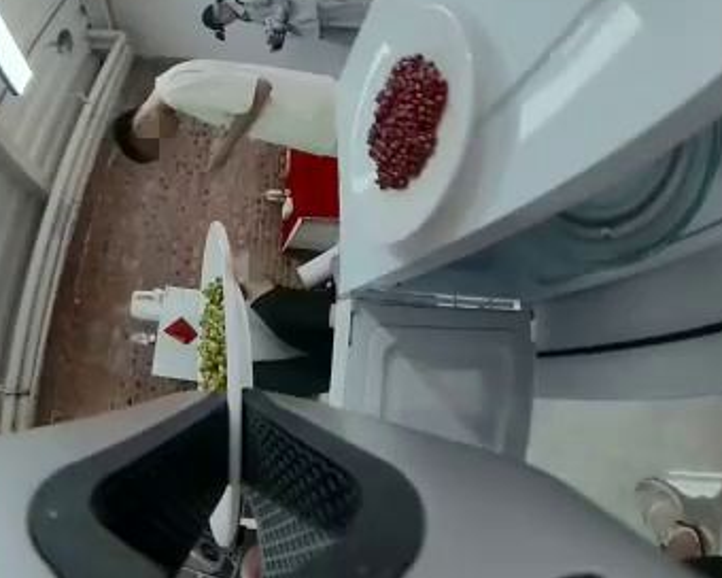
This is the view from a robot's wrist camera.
the depth at pixel column 15, row 296, in inches? Tell me briefly. From the lens, pixel column 15, row 296 is about 64.3in away.
In this image, which is closer: pixel column 234, row 24 or pixel column 504, row 377? Use a full sentence. Between pixel column 234, row 24 and pixel column 504, row 377, the one more in the foreground is pixel column 504, row 377.
Give me the depth of pixel column 495, row 385. In inches, please. Tell me briefly. Pixel column 495, row 385 is at a depth of 14.8in.
What's the camera's distance to pixel column 13, row 103, in inches? Use a full sentence. The range from the camera to pixel column 13, row 103 is 44.3in.
What depth does the camera see pixel column 145, row 258 at, in inches? Use a full sentence. Seen from the camera, pixel column 145, row 258 lies at a depth of 84.5in.
